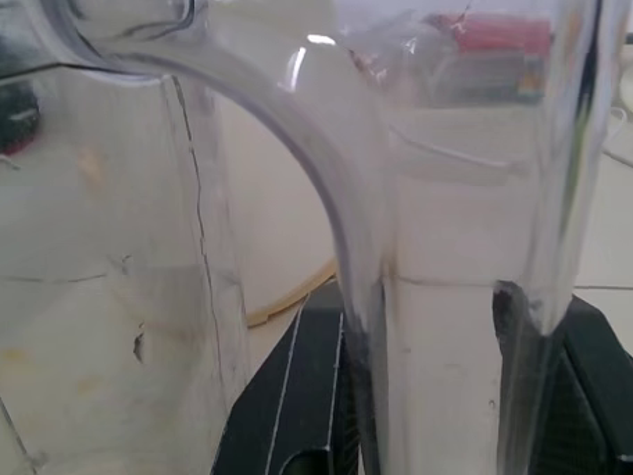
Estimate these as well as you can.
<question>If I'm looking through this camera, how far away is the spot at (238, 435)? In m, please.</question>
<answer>0.061m</answer>
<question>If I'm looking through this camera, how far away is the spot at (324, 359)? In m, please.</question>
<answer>0.067m</answer>
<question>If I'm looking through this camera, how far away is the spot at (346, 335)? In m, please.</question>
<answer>0.073m</answer>
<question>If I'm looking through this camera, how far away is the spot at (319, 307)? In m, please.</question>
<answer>0.074m</answer>
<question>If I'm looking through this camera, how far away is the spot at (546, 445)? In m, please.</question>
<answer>0.069m</answer>
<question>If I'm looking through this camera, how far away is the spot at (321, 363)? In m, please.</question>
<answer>0.067m</answer>
